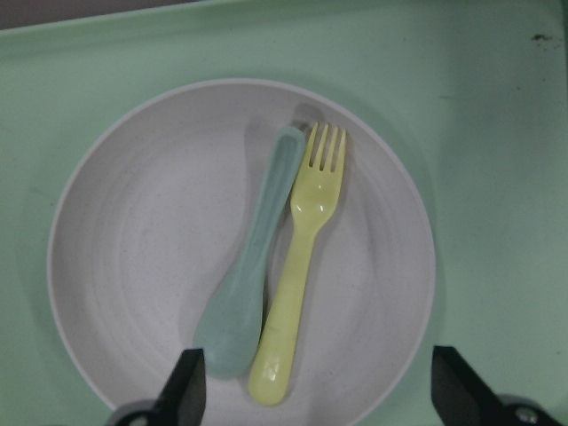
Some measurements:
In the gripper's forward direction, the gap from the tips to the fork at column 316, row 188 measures 68 mm.
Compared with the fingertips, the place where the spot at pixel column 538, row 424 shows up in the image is lower.
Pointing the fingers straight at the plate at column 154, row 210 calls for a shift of 85 mm left and 54 mm up.
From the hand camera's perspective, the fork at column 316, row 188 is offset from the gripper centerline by 66 mm up.
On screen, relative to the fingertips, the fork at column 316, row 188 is higher.
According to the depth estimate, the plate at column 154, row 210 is 226 mm from the camera.
